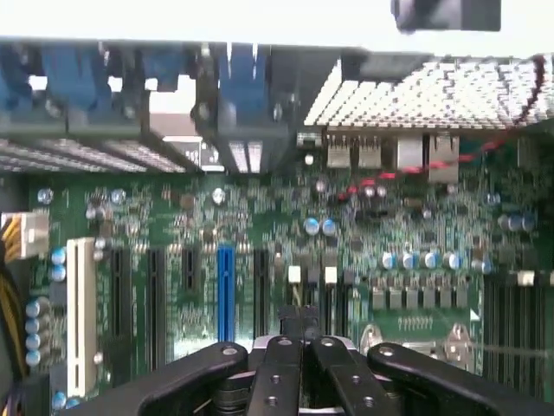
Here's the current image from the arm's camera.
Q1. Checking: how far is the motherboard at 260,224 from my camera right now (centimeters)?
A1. Its depth is about 20.5 centimeters.

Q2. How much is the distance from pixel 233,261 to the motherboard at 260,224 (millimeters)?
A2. roughly 27 millimeters

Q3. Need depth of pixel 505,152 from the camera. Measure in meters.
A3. Somewhere near 0.204 meters.

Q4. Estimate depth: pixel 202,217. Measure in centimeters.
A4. It's 20.3 centimeters away.

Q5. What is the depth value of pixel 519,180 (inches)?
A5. Around 8.4 inches.

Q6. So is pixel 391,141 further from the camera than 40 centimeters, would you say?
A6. No

